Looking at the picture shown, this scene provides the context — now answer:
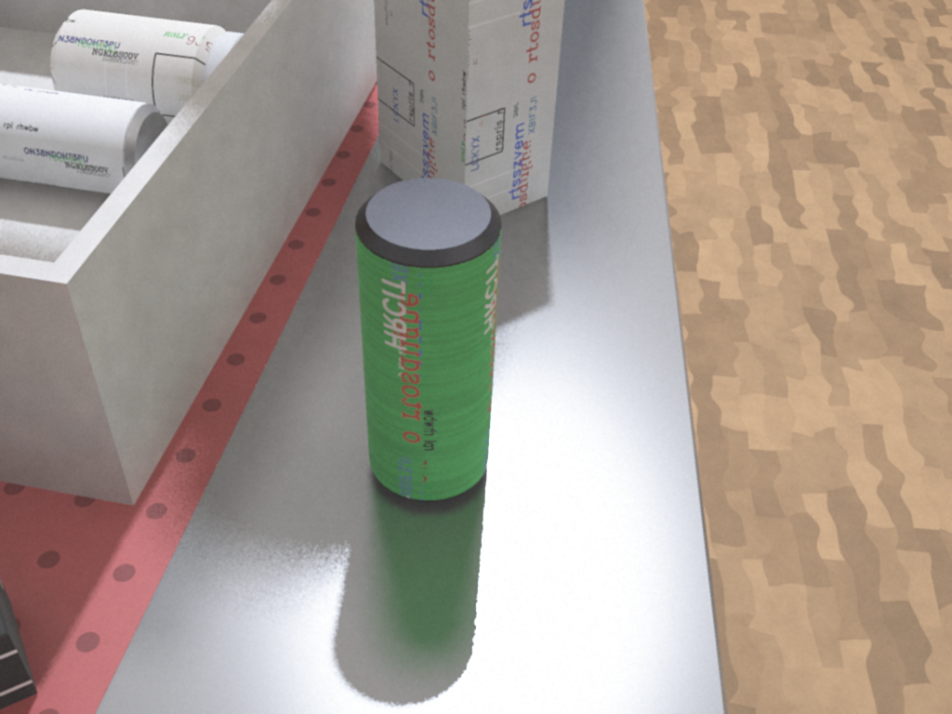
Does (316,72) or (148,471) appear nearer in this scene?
(148,471)

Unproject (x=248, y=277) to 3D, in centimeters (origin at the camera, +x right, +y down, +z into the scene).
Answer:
(-11.7, -4.1, 53.6)

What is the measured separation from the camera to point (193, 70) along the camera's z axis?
60.7 centimetres

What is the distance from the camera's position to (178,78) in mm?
608

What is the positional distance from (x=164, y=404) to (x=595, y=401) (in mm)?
198

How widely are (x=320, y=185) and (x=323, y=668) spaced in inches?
12.76

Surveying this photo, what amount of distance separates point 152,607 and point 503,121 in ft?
1.014

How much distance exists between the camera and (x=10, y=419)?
420mm

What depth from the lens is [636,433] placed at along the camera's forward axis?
48.2 cm

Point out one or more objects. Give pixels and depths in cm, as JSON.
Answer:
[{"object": "can", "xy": [429, 334], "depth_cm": 38.0}]

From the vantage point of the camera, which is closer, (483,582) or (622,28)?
(483,582)

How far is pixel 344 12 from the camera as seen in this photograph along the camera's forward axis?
2.052ft

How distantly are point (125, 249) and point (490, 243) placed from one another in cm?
14.3

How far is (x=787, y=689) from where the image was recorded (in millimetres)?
1280

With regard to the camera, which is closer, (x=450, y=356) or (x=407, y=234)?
(x=407, y=234)

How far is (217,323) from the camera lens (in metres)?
0.503

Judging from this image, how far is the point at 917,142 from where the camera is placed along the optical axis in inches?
88.63

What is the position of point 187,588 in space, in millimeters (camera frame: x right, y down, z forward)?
(-114, 92, 413)
